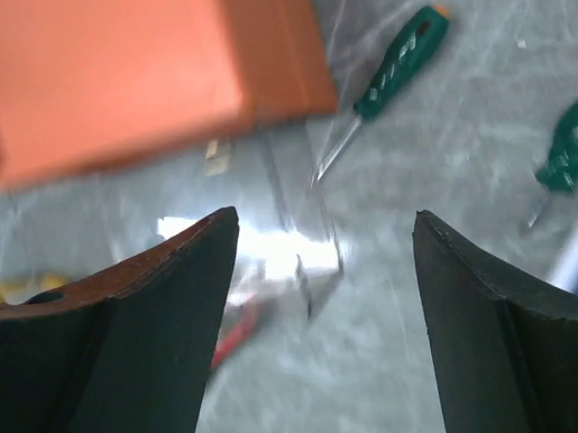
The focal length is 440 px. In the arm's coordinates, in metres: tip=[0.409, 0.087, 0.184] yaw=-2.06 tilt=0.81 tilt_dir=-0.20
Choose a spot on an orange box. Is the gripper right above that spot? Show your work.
Orange box: pixel (144, 26)
Spot straight below the gripper: (405, 166)
Offset right in the image: about -0.093 m
Offset up in the image: about 0.075 m
Image right, in the arm's axes = (cos(yaw), sin(yaw)) = (cos(-2.06), sin(-2.06)) = (-0.470, -0.883)
Image up, in the arm's axes = (-sin(yaw), cos(yaw)) = (0.883, -0.470)
Move = offset right * image right + offset up * image up = -0.093 * (-0.470, -0.883) + 0.075 * (0.883, -0.470) = (0.110, 0.047) m
Target = tip + move = (0.409, 0.087) + (0.110, 0.047) = (0.519, 0.134) m
Length of the move = sqrt(0.110^2 + 0.047^2) = 0.120 m
Lined up (within 0.02 m)? 0.120 >= 0.02, so no
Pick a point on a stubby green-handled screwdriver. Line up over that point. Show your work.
Stubby green-handled screwdriver: pixel (418, 40)
Spot straight below the gripper: (405, 166)
Offset right in the image: about 0.011 m
Offset up in the image: about 0.083 m
Image right, in the arm's axes = (cos(yaw), sin(yaw)) = (cos(-2.06), sin(-2.06)) = (-0.470, -0.883)
Image up, in the arm's axes = (-sin(yaw), cos(yaw)) = (0.883, -0.470)
Move = offset right * image right + offset up * image up = 0.011 * (-0.470, -0.883) + 0.083 * (0.883, -0.470) = (0.068, -0.049) m
Target = tip + move = (0.409, 0.087) + (0.068, -0.049) = (0.477, 0.038) m
Length of the move = sqrt(0.068^2 + (-0.049)^2) = 0.084 m
Lined up before moving (within 0.02 m)? 0.084 >= 0.02, so no
